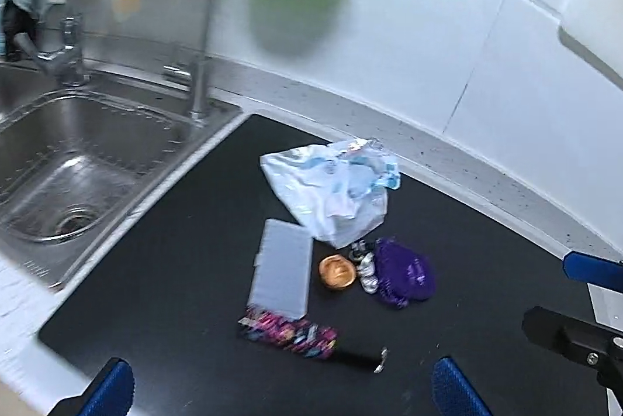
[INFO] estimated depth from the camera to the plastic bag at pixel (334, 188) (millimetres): 371
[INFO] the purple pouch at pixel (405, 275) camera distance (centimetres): 37
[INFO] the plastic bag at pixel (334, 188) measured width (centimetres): 13
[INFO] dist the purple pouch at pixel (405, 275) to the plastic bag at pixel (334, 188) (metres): 0.12
